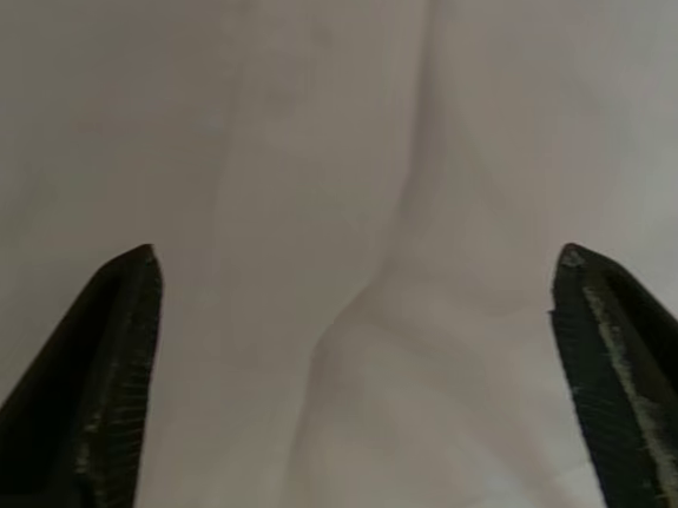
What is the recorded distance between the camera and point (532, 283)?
0.606 feet

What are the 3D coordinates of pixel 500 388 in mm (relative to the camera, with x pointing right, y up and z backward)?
(40, -34, -191)

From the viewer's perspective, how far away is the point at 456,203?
0.189m

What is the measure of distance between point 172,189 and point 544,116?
9.2cm

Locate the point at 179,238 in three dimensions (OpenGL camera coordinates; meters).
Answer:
(-0.042, 0.004, -0.201)

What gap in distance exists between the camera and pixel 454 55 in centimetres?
18.4

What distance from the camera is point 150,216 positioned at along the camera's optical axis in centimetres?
19.4

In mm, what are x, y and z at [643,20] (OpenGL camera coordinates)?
(63, 49, -165)

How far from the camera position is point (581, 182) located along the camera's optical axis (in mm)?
176

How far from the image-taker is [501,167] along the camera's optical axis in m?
0.183

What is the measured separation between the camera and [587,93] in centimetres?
17.2

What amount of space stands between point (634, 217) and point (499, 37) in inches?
2.00

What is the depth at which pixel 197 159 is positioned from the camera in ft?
0.635

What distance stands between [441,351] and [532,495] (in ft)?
0.139

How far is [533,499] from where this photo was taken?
19.1cm
